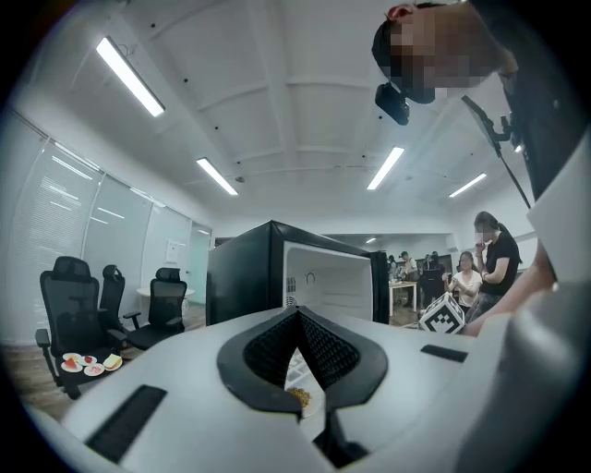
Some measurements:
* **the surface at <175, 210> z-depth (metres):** 2.59
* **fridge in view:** Y.
